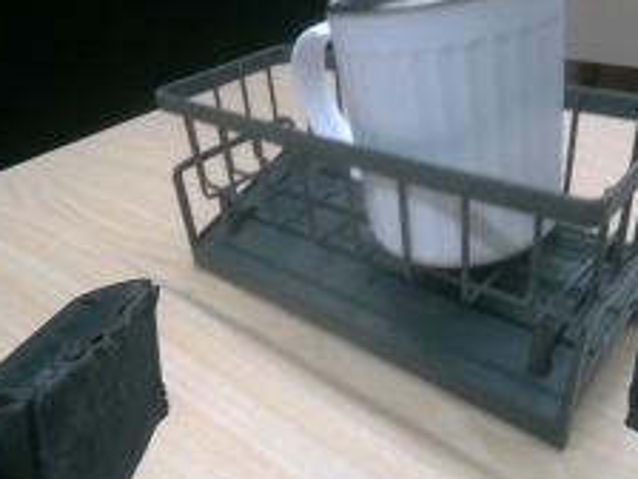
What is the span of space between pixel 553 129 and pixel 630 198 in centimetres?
3.7

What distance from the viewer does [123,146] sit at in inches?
21.51

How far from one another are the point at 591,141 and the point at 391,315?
0.27m

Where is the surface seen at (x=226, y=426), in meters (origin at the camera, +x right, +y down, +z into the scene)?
(-0.038, 0.078, 0.257)

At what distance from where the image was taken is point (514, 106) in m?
0.21

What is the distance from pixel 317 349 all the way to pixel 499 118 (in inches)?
5.50

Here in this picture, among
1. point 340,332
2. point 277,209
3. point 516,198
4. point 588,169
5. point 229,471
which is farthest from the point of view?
point 588,169

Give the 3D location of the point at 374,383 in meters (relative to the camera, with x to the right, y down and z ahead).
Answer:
(0.025, 0.063, 0.268)

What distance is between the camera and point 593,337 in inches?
9.20

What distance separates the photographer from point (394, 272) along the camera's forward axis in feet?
0.97

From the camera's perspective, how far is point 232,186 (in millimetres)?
340

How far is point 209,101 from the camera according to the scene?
629 mm

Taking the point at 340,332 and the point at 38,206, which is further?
the point at 38,206

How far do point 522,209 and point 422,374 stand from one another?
10.2 cm

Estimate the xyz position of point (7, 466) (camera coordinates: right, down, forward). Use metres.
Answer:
(-0.032, 0.023, 0.063)

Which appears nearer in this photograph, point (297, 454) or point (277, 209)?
point (297, 454)

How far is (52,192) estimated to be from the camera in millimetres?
482

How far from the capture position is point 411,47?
200 mm

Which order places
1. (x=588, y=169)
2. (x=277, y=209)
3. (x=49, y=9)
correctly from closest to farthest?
1. (x=277, y=209)
2. (x=588, y=169)
3. (x=49, y=9)

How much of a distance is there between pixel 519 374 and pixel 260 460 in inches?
4.22

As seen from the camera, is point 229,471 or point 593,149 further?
point 593,149

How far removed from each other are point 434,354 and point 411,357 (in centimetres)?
1.1

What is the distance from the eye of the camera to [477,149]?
0.694 feet
